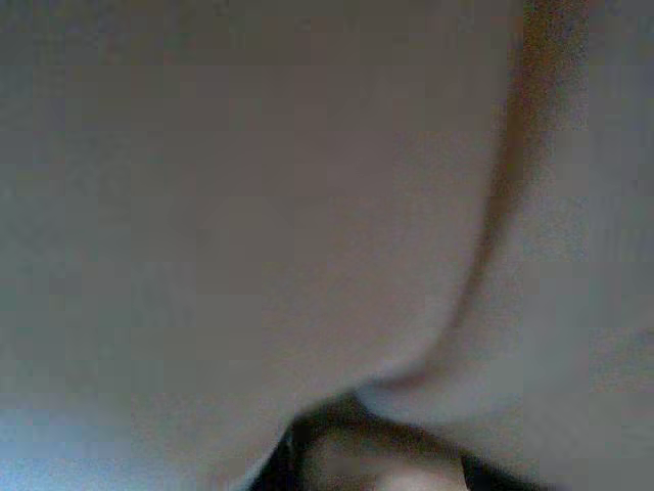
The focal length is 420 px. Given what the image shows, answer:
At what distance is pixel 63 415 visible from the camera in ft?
0.24

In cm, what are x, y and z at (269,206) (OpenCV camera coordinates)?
(-1.0, -0.6, 6.6)

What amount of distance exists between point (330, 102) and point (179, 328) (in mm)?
45

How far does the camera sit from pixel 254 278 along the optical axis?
0.227 ft

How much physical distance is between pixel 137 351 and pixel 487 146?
0.07 m

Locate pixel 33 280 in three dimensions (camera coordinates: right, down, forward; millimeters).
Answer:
(-49, 6, 68)

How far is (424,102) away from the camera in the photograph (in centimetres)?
6.5

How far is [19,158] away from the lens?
2.48 inches

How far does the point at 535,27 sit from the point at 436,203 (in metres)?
0.03

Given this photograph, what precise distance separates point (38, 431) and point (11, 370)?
0.01 m

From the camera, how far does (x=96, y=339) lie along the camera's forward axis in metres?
0.07

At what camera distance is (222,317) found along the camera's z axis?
7.1 centimetres

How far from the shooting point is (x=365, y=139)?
65 millimetres

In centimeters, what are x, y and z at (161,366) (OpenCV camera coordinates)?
(-3.0, 2.1, 7.3)

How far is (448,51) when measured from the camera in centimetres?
6.3

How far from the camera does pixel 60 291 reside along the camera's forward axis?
0.07 meters

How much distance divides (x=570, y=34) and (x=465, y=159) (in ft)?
0.08

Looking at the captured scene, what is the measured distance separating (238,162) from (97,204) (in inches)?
0.93
